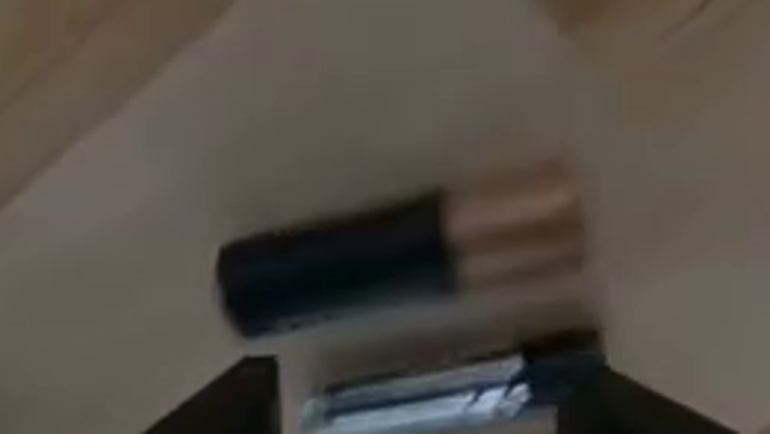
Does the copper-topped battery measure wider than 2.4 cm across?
no
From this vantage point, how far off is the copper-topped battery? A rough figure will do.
12 cm
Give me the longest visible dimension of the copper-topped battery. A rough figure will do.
5 cm
